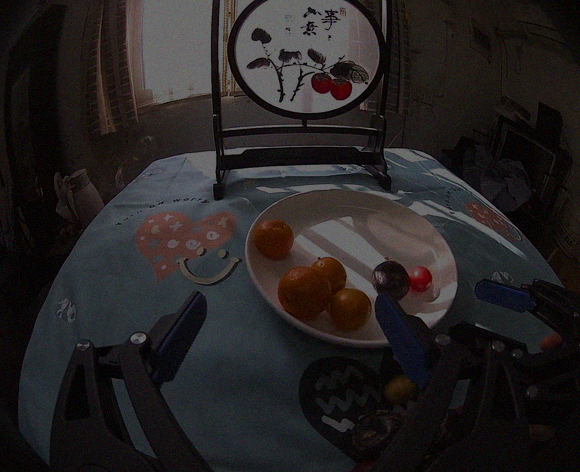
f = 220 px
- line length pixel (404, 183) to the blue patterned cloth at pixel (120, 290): 55.3 cm.
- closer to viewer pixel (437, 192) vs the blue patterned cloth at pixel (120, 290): The blue patterned cloth at pixel (120, 290).
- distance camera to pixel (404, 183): 44.7 cm.
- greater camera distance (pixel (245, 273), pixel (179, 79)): Pixel (179, 79).
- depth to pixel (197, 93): 81.7 cm.
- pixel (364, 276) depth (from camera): 24.1 cm.
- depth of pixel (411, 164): 53.9 cm.
